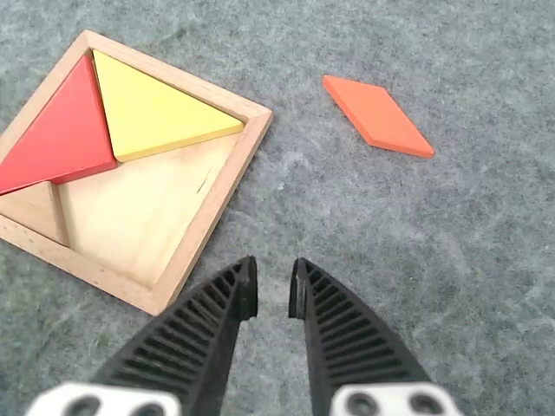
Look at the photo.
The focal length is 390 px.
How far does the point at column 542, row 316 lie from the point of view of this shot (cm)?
roughly 19.6 centimeters
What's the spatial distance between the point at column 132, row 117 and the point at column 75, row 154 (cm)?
roughly 3.5 centimeters
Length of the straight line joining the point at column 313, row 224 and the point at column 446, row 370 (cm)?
roughly 9.3 centimeters
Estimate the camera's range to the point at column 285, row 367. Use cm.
roughly 18.6 centimeters
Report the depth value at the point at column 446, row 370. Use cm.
roughly 18.7 centimeters
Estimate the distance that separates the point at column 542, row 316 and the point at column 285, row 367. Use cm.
roughly 13.0 centimeters
